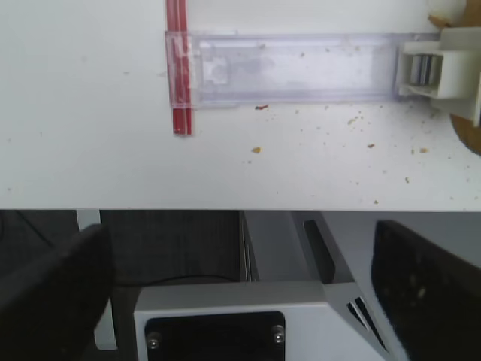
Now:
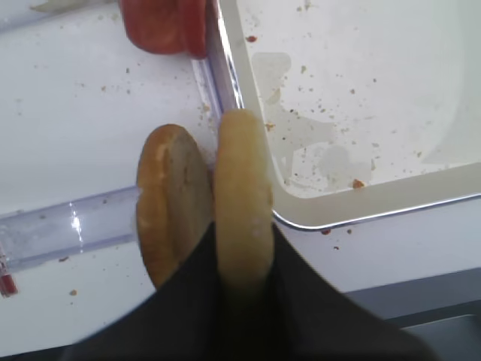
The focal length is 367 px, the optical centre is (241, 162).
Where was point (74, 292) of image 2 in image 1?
[258, 150]
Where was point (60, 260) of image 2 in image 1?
[257, 108]
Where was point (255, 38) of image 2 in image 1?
out of view
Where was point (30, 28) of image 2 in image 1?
out of view
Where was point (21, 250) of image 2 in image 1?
[217, 85]
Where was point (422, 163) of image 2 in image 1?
out of view
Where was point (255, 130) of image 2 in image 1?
out of view
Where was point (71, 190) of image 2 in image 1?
[306, 23]
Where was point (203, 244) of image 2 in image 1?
on the gripper
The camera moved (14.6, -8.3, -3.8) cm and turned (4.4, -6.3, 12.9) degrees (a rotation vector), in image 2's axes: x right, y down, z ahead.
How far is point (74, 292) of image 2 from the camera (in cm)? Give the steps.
Same point in image 1: (258, 150)
Lens distortion: small
With the camera's turn undone = (258, 150) rotated by (-4.4, 6.3, -12.9) degrees = (299, 170)
Shift in x = 299 - 74 = 225 px
Pixels from centre = 299 - 241 = 58 px
Depth = (focal length * move right - pixels from centre * move ahead) / shift = (367 * 14.6 - 58 * (-3.8)) / 225 = (5358.2 - (-220.4)) / 225 = 5578.6 / 225 = 24.8 cm
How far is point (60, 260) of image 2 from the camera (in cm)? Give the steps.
Same point in image 1: (257, 108)
Lens distortion: small
With the camera's turn undone = (257, 108) rotated by (-4.4, 6.3, -12.9) degrees = (288, 129)
Shift in x = 288 - 60 = 228 px
Pixels from centre = 288 - 241 = 47 px
Depth = (focal length * move right - pixels from centre * move ahead) / shift = (367 * 14.6 - 47 * (-3.8)) / 228 = (5358.2 - (-178.6)) / 228 = 5536.8 / 228 = 24.3 cm
